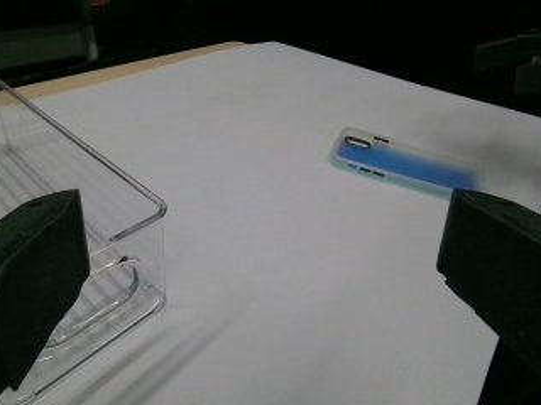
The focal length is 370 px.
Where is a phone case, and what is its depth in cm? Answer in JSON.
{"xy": [371, 156], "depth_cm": 38.9}
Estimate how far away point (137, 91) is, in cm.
47.4
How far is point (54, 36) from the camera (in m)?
1.553
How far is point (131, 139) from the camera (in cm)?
37.6
